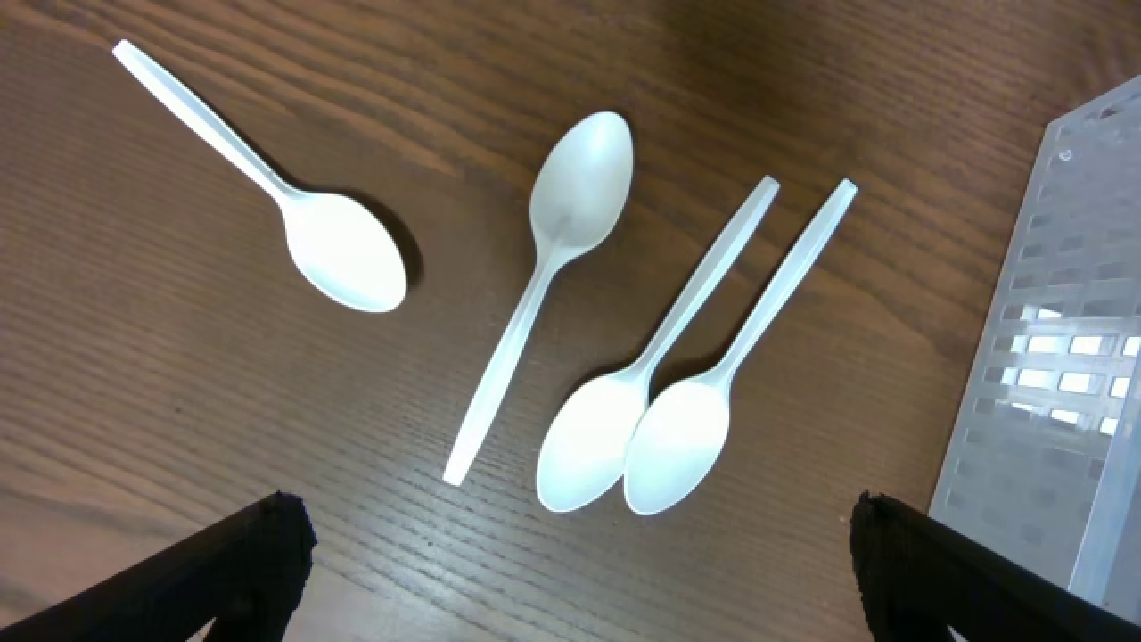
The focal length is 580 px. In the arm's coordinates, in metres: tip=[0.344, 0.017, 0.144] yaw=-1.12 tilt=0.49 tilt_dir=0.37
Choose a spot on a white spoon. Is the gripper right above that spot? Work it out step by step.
White spoon: pixel (683, 427)
Going straight down, the gripper lands at: (556, 416)
Gap right in the picture ≈ 0.053 m
Gap up in the picture ≈ -0.003 m
Picture right, in the arm's axes = (cos(yaw), sin(yaw)) = (cos(-1.12), sin(-1.12)) = (0.436, -0.900)
Picture up, in the arm's axes = (-sin(yaw), cos(yaw)) = (0.900, 0.436)
Move = gap right × picture right + gap up × picture up = 0.053 × (0.436, -0.900) + (-0.003) × (0.900, 0.436) = (0.020, -0.049) m
New position = tip + move = (0.344, 0.017) + (0.020, -0.049) = (0.364, -0.032) m
Distance to move = √(0.020² + (-0.049)²) = 0.053 m
Lined up (within 0.02 m)? 0.053 ≥ 0.02, so no
